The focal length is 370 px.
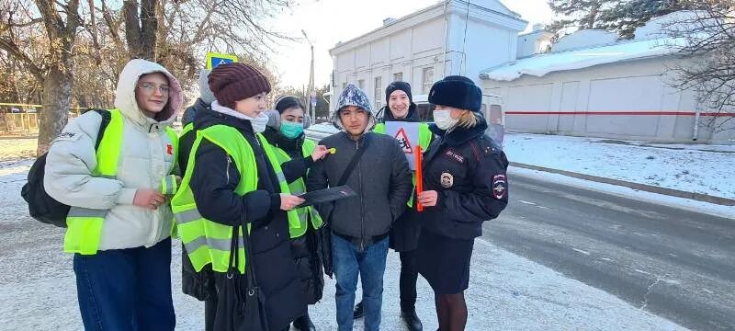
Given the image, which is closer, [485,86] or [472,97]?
[472,97]

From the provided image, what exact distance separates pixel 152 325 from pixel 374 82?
28015 millimetres

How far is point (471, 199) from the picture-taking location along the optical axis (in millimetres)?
2148

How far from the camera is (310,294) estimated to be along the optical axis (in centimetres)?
208

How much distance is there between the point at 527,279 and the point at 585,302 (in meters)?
0.57

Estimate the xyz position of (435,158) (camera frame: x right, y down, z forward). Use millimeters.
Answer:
(427, -44, 2324)

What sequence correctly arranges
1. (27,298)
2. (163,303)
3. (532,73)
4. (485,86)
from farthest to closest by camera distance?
(485,86) → (532,73) → (27,298) → (163,303)

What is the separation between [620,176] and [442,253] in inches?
393

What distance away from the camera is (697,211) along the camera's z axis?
7.01 metres

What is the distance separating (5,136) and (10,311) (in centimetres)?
2128

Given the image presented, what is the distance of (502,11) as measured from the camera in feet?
75.9

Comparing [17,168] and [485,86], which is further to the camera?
[485,86]

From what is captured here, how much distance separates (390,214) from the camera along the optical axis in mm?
2391

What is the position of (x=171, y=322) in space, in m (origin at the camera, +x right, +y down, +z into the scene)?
(-1.19, 0.95, 2.23)

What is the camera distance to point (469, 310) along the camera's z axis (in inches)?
124

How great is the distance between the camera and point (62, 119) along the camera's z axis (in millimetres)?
9812

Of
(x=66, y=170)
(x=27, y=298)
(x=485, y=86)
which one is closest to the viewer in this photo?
(x=66, y=170)

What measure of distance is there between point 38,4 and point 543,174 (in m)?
13.8

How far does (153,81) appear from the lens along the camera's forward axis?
6.59ft

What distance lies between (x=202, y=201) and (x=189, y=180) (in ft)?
0.60

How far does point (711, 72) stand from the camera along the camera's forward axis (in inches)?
396

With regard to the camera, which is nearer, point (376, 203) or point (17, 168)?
point (376, 203)

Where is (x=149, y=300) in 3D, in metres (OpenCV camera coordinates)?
(-1.26, 0.78, 2.12)
